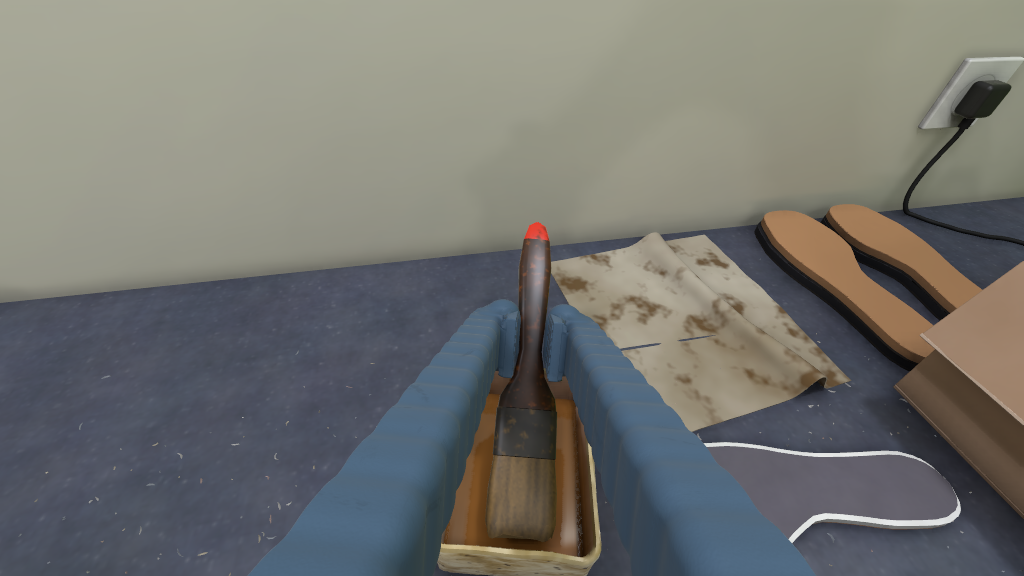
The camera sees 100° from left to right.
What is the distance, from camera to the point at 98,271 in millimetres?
463

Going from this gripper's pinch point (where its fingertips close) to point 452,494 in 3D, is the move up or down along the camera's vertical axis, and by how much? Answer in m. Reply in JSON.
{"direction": "down", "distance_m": 0.024}

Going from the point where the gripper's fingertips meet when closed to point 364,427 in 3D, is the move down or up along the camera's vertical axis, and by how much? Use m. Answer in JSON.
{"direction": "down", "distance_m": 0.081}

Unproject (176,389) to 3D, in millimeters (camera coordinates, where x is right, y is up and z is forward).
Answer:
(-292, -88, 378)

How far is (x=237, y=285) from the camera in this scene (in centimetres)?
47.4

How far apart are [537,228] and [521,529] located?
0.687 ft

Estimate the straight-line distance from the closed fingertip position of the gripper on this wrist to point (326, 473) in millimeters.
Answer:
191

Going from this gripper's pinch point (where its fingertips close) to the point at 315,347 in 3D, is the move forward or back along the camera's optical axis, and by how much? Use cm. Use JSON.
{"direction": "forward", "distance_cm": 11.6}

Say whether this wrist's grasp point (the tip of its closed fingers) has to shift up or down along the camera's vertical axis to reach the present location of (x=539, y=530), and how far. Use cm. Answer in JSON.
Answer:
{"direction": "down", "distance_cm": 11.3}

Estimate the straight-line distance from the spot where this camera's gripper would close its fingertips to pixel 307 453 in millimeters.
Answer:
203

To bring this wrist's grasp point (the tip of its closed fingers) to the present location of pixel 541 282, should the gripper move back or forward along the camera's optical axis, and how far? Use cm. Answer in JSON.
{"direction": "forward", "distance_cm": 2.2}

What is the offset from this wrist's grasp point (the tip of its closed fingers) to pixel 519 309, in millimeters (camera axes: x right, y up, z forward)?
(-8, 19, 15)

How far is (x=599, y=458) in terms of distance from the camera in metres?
0.157

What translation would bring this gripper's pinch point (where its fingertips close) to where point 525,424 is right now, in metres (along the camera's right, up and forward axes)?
(-0.005, -0.055, -0.017)

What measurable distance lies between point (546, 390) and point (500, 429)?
40mm

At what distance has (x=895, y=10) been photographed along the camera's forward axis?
1.480 ft

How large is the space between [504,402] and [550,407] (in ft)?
0.102

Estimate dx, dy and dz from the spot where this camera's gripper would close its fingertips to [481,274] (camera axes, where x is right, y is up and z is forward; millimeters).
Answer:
(-49, 50, 201)

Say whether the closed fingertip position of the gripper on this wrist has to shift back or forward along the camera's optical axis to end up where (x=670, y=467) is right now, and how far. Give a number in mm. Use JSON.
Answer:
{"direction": "back", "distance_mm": 194}

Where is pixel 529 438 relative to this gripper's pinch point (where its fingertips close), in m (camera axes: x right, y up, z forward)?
(-0.002, -0.063, -0.020)
